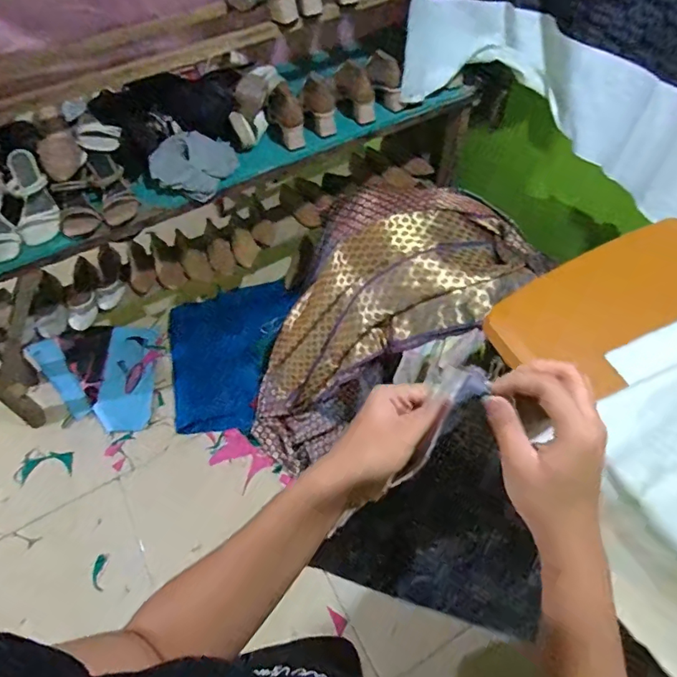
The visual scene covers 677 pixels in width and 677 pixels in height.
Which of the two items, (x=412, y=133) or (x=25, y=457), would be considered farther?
(x=412, y=133)

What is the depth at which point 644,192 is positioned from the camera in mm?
1042

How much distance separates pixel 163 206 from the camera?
3.774ft

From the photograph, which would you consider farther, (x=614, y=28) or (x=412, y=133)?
(x=412, y=133)

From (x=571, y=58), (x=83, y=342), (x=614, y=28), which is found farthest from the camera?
(x=83, y=342)

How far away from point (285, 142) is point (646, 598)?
1.15m

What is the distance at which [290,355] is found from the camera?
129.5cm

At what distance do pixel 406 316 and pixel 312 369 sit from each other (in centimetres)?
33.9

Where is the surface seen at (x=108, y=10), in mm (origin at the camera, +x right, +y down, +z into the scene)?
(-521, -742, 1055)

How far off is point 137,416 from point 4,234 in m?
0.68

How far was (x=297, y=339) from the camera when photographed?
1255mm

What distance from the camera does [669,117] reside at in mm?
972

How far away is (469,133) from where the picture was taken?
1526mm

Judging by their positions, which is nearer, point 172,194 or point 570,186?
point 172,194

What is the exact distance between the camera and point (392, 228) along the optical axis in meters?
1.10

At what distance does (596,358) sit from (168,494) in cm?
120.1

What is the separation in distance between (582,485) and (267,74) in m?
1.25

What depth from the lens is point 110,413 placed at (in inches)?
59.52

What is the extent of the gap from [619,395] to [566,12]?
926 millimetres

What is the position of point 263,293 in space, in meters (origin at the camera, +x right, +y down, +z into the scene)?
(-0.277, -0.166, 1.732)

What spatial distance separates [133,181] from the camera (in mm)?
1172

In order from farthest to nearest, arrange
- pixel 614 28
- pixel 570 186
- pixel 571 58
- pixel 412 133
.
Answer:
pixel 412 133 > pixel 570 186 > pixel 571 58 > pixel 614 28

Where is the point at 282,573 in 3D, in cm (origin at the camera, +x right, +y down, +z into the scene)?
(-4.2, 17.5, 35.4)
